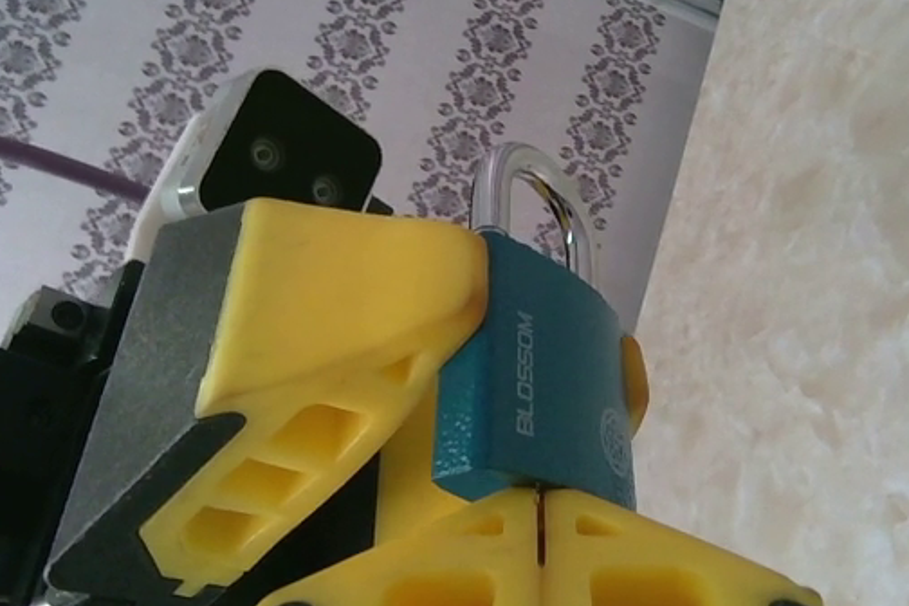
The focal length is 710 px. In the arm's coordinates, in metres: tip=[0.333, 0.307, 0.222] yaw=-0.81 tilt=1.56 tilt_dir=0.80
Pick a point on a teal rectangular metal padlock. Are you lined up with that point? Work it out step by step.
Teal rectangular metal padlock: at (534, 404)
Going straight down, the gripper lands at: (537, 526)
Offset right in the picture ≈ 0.014 m
Offset up in the picture ≈ 0.007 m
Picture right, in the arm's axes = (cos(yaw), sin(yaw)) = (cos(-0.81), sin(-0.81)) = (0.689, -0.724)
Picture up, in the arm's axes = (-sin(yaw), cos(yaw)) = (0.724, 0.689)
Move = offset right · picture right + offset up · picture up = 0.014 · (0.689, -0.724) + 0.007 · (0.724, 0.689) = (0.015, -0.005) m
Goal = tip + move = (0.333, 0.307) + (0.015, -0.005) = (0.348, 0.302) m
Length of the move = √(0.015² + (-0.005)²) = 0.016 m
Lined up (within 0.02 m)? 0.016 < 0.02, so yes
